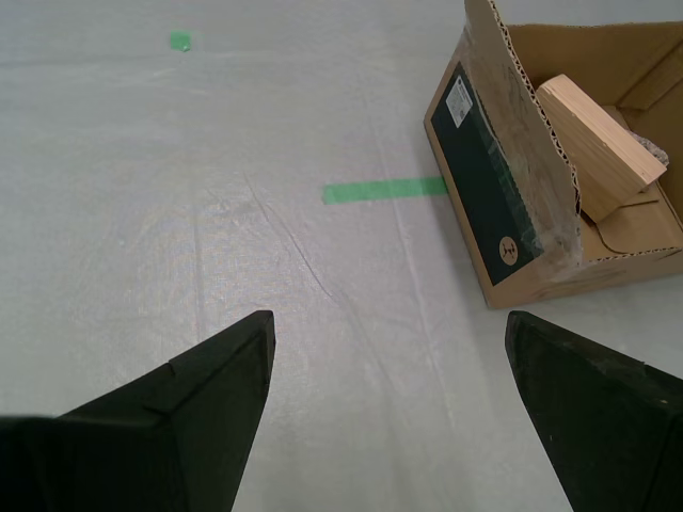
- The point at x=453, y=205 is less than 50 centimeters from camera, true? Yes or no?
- yes
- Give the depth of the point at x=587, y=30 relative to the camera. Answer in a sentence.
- It's 33.9 centimeters away.
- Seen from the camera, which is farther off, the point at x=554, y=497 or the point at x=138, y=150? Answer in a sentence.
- The point at x=138, y=150 sits farther back.
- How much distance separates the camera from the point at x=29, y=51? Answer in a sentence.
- Its depth is about 36.7 centimeters.
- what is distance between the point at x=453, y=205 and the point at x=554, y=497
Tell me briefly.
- Roughly 24.2 centimeters in a straight line.
